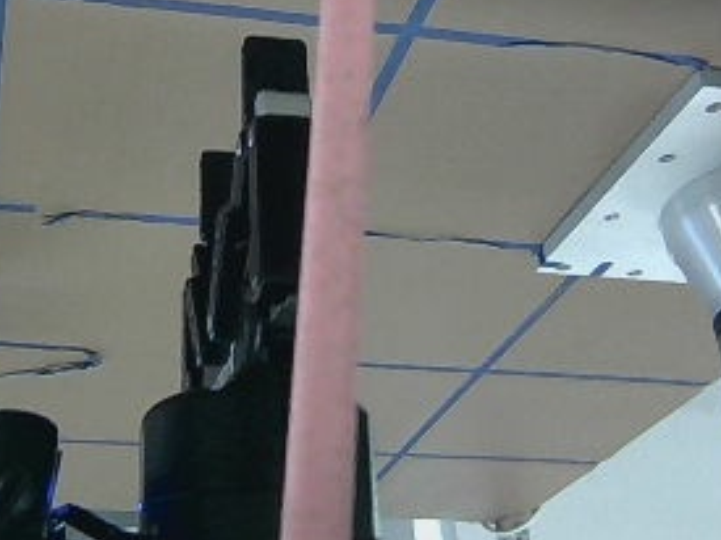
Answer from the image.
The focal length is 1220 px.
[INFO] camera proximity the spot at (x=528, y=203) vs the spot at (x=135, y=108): the spot at (x=135, y=108)
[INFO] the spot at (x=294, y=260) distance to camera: 36 cm
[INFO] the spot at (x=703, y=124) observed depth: 81 cm
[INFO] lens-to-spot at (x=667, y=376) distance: 123 cm
